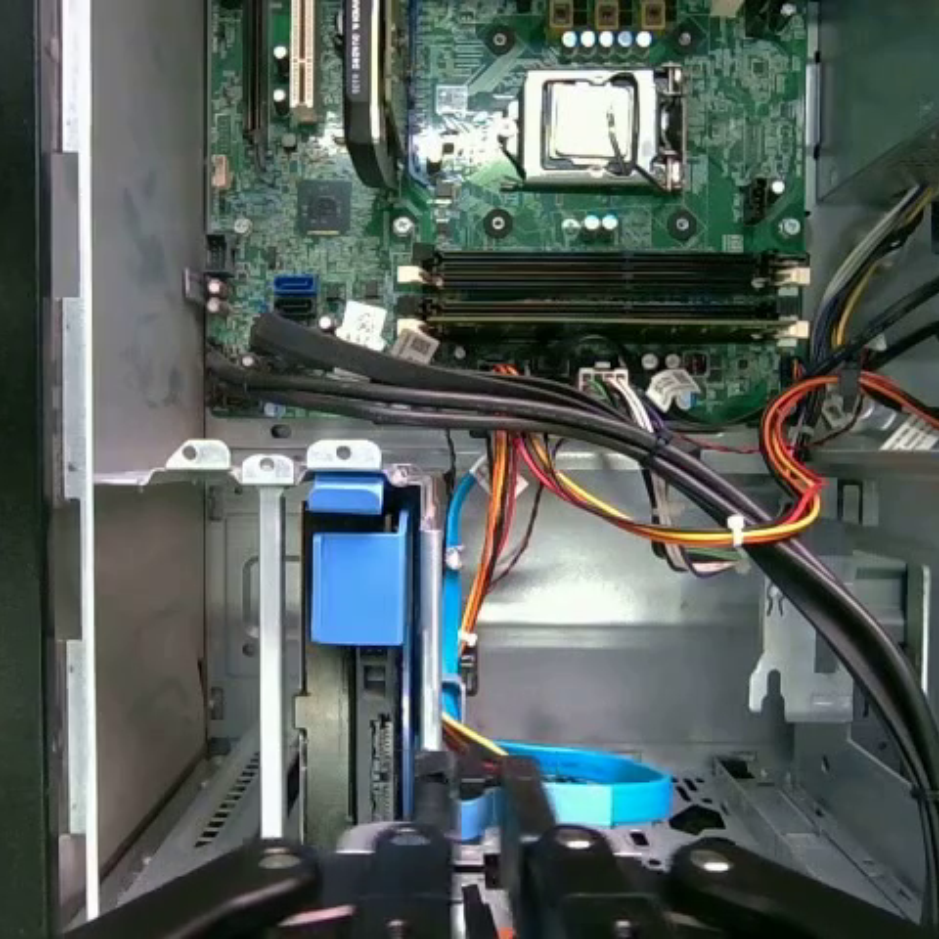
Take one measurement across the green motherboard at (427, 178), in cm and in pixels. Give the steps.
Physical span ≈ 24.3 cm
Opposite edges: (208, 178), (803, 178)
Apparent span = 803 − 208 = 595 px
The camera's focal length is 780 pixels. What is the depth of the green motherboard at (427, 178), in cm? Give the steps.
Depth = focal length × physical span / apparent span = 780 × 24.3 / 595 = 31.9 cm
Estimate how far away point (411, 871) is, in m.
0.106
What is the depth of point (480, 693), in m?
0.337
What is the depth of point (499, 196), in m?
0.316
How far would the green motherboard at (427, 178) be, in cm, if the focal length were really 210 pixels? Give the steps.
Depth = focal length × physical span / apparent span = 210 × 24.3 / 595 = 8.6 cm
